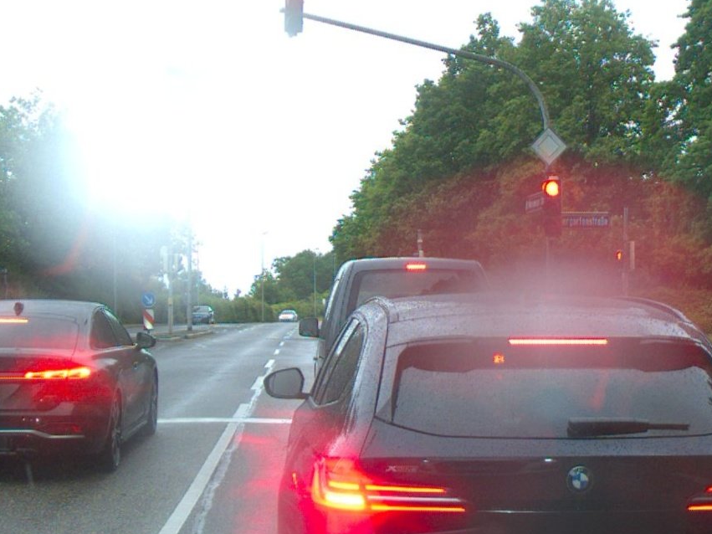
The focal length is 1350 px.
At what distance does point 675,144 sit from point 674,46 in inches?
179

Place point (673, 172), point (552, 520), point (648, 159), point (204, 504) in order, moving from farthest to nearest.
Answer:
point (648, 159)
point (673, 172)
point (204, 504)
point (552, 520)

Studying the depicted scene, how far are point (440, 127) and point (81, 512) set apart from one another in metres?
61.4

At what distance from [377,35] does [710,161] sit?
31.4 meters

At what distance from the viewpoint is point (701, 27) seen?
5079cm

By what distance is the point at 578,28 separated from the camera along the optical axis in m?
60.7

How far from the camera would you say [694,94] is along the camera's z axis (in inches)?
2006

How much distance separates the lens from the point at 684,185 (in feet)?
162

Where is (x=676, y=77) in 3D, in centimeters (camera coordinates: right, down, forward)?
(1255, -708, 5286)

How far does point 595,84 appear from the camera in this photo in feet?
201

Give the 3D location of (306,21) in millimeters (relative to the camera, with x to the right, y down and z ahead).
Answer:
(-694, -3324, 19248)

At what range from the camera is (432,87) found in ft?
219

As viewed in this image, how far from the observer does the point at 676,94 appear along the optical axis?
51.9 meters

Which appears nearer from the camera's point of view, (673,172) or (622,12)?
(673,172)

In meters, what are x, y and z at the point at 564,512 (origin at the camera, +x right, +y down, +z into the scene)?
(0.64, 0.72, 4.14)

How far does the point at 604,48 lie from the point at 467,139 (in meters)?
9.72

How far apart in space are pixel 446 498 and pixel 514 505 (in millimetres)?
215

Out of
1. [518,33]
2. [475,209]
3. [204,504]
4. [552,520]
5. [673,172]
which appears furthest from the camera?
[475,209]

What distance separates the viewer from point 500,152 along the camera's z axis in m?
60.7

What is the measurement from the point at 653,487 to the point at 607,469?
149mm

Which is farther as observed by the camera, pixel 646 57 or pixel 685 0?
pixel 646 57

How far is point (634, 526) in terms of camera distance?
414cm

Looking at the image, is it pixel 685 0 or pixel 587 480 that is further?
pixel 685 0
